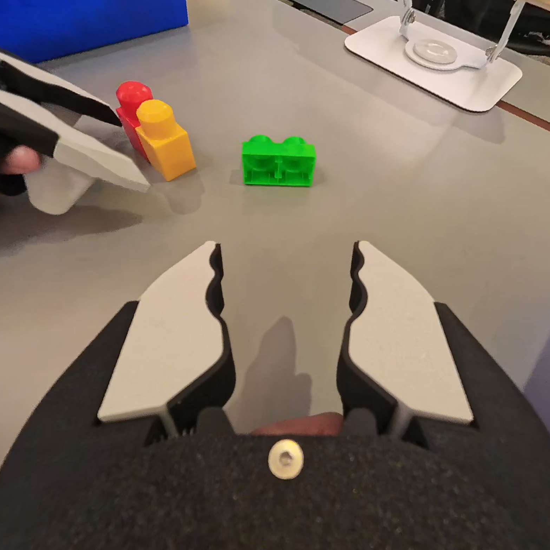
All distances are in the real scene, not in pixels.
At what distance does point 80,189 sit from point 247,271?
126 mm

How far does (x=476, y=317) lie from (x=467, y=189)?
0.460 ft

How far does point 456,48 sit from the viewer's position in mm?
398

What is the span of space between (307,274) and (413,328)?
14.5cm

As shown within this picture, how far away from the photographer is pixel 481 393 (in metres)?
0.063

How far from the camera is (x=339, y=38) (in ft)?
1.328

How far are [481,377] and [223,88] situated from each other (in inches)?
14.95

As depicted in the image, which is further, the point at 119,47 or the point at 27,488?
the point at 119,47

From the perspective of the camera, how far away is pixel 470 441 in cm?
5.5

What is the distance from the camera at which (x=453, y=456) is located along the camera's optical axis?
0.053m

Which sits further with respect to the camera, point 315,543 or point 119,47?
point 119,47

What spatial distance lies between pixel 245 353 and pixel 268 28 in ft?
1.544

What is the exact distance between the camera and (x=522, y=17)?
1.048 metres

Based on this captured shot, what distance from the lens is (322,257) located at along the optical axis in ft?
0.753

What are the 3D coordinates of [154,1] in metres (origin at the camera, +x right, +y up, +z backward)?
(-0.151, 0.347, -0.352)

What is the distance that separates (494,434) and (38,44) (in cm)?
50.3

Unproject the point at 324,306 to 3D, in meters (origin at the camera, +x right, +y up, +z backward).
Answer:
(0.038, -0.023, -0.210)

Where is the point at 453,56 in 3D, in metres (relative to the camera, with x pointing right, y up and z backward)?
(0.253, 0.310, -0.374)

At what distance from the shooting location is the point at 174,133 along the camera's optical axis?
0.769ft

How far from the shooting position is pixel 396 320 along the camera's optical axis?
82 millimetres
